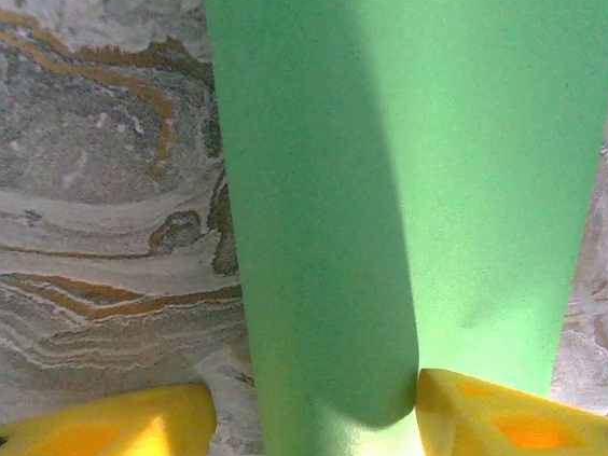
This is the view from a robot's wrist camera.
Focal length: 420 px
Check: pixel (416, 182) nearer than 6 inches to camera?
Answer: Yep.
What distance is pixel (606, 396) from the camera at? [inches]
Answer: Roughly 5.6 inches.
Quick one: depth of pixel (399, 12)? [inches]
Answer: 2.8 inches, roughly.
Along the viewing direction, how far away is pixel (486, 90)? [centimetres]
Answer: Estimated at 8.3 centimetres.
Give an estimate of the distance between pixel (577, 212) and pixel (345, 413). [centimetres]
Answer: It's about 7.4 centimetres.
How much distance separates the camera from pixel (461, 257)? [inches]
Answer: Close to 3.7 inches.
